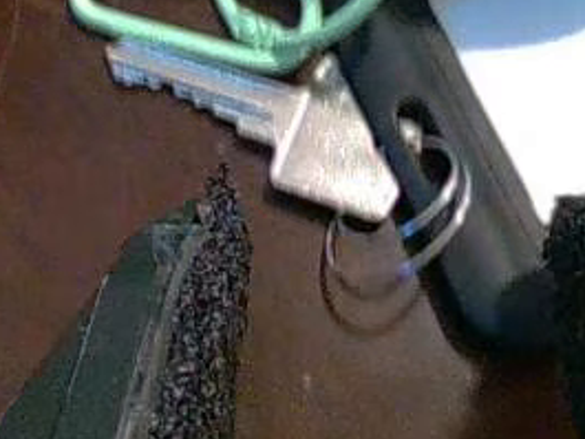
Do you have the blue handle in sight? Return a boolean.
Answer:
False
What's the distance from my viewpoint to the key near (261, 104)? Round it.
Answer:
The z-distance from the camera to the key near (261, 104) is 13 cm.
